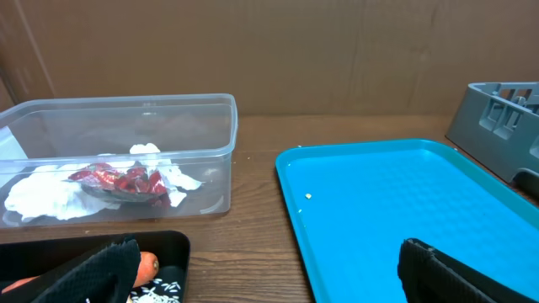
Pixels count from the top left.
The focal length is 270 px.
For the next grasp on the carrot at (148, 266), shift left or shift right?
A) left B) right
A
For the next grasp on the black tray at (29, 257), shift left or shift right?
A) left B) right
A
How far must I push the gripper forward so the fingertips line up with the black tray?
A) 11.2 centimetres B) 6.4 centimetres
A
how far forward along the approach axis is the carrot at (148, 266) relative to the finger tips
A) 17.4 centimetres B) 10.5 centimetres
B
